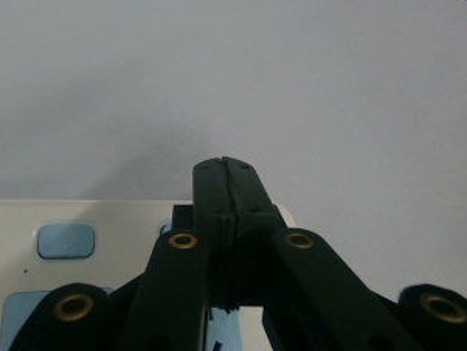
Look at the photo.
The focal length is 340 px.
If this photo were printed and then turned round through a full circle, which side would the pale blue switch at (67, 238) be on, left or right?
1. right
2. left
2
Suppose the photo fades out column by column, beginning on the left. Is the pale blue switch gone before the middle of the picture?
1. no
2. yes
2
